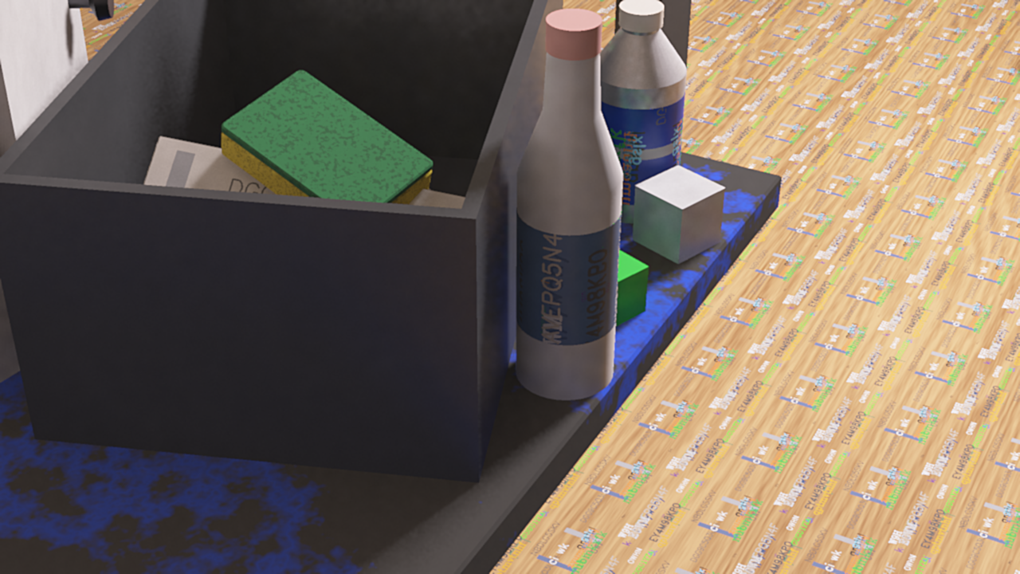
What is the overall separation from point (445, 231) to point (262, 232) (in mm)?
96

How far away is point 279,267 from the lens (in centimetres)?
78.0

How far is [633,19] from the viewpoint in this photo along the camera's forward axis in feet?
3.329

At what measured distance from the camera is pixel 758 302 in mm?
2483

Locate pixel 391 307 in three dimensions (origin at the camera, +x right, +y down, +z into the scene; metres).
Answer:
(-0.062, 0.011, 0.783)

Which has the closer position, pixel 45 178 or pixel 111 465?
pixel 45 178

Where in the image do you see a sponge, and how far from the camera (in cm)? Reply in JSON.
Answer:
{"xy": [322, 147], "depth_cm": 88.2}

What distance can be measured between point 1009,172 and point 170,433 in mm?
2331

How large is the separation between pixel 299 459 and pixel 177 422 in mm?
71

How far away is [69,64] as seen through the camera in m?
1.016

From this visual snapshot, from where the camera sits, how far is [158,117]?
3.282 feet

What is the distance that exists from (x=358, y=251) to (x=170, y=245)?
0.329 feet

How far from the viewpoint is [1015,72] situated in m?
3.242

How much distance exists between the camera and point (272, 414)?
0.834 meters

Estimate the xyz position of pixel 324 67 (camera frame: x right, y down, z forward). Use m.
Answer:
(-0.139, -0.165, 1.130)

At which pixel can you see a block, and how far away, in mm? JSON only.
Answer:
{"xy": [678, 214], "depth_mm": 1014}

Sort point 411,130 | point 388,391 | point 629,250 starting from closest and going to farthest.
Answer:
point 388,391
point 629,250
point 411,130

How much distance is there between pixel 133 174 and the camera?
96.4 centimetres

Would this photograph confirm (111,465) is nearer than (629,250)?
Yes
